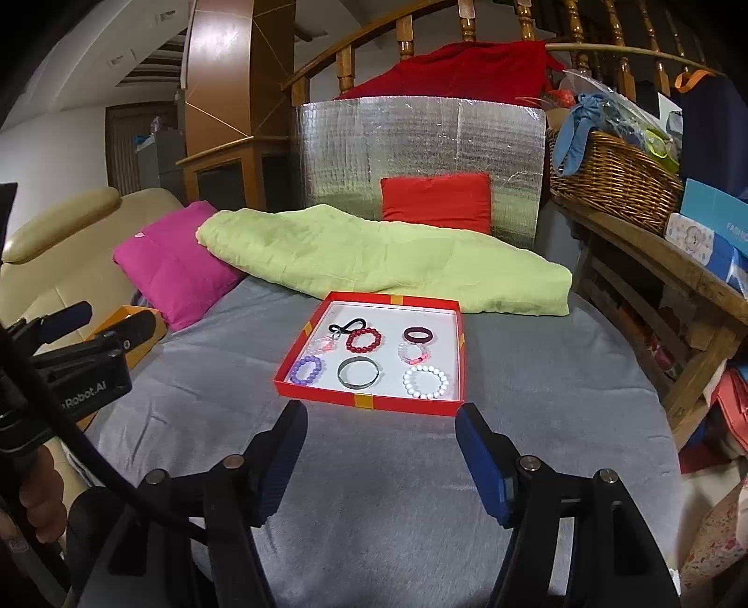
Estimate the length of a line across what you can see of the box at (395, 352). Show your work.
True size ~ 28.1 cm
Edges: (293, 343), (464, 359)
Apparent size = sqrt((464 - 293)**2 + (359 - 343)**2) = 172 px
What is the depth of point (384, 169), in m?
1.00
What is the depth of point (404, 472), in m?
0.29
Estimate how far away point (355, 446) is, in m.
0.33
